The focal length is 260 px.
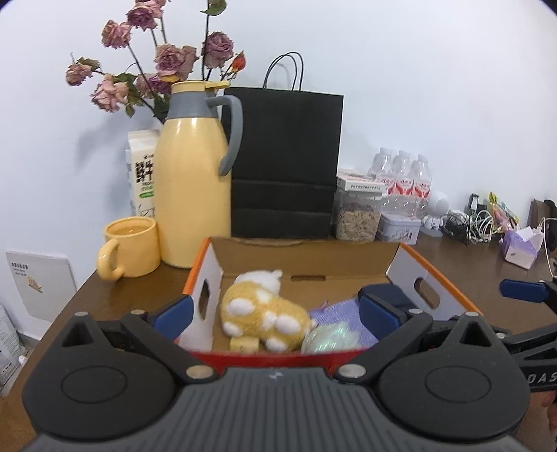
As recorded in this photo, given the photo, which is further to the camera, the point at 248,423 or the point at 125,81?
the point at 125,81

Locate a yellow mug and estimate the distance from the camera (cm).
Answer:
[131, 247], 36.3 cm

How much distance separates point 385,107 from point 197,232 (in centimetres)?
57.0

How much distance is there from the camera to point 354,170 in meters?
0.657

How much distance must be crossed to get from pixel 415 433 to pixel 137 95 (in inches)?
22.71

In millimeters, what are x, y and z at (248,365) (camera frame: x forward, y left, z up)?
(183, 22, -104)

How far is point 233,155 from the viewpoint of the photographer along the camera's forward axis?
0.375 metres

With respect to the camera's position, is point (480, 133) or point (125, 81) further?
point (480, 133)

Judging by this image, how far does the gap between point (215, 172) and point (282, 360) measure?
11.80 inches

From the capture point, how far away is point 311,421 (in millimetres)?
43

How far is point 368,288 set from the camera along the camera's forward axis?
0.355 meters

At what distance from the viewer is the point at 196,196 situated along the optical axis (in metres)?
0.390

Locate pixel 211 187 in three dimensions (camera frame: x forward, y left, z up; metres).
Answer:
(0.396, 0.102, 0.071)

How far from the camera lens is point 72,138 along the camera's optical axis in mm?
544

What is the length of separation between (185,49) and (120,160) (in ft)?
1.222

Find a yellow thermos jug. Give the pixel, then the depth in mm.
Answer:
[191,181], 380 mm

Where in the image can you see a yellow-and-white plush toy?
[265, 313]

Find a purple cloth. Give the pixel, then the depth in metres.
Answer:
(343, 309), 0.335 metres

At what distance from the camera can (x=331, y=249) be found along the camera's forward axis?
407mm

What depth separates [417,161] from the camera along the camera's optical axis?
63.9cm

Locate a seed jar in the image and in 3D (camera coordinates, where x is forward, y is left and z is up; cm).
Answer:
(357, 219), at (56.7, -18.1, 2.9)

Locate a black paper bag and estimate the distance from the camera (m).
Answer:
[284,163], 0.531 m

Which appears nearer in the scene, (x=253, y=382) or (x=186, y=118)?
(x=253, y=382)
